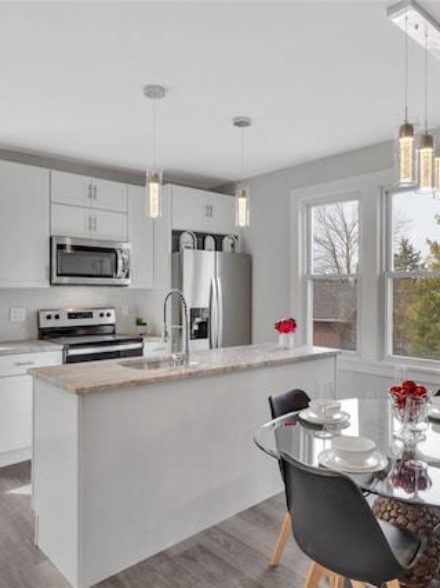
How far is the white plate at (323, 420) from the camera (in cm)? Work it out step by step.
Edge pixels: (298, 416), (349, 418)
Actual size ≈ 24.9 cm
Size in the image = √((349 - 298)² + (418 - 416)²) = 51 px
Focal length ≈ 450 px
Depth = focal length · actual size / size in the image = 450 · 24.9 / 51 = 219.7 cm
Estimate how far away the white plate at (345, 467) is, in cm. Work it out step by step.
Edge pixels: (318, 460), (388, 463)
Actual size ≈ 26.3 cm
Size in the image = √((388 - 318)² + (463 - 460)²) = 70 px
Depth = focal length · actual size / size in the image = 450 · 26.3 / 70 = 169.1 cm
